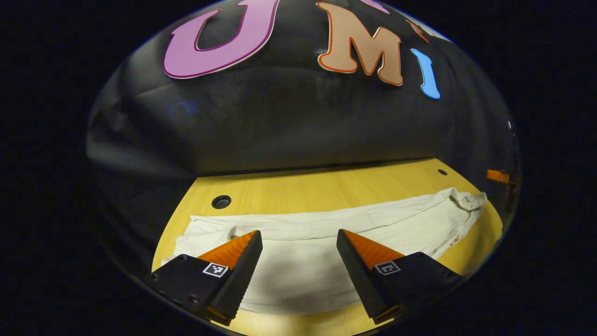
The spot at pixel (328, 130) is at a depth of 335 millimeters.
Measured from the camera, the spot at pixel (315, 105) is 295 millimeters away.
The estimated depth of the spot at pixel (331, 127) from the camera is 328 millimeters.
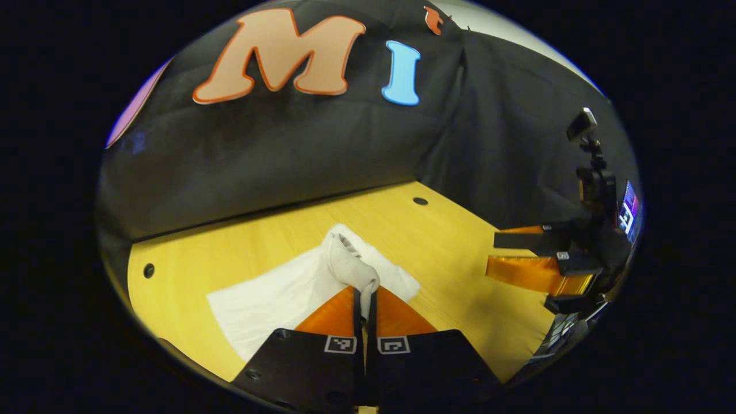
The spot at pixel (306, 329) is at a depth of 73 millimeters.
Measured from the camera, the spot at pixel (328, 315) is 90 millimeters away.
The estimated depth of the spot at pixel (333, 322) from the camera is 82 millimeters.
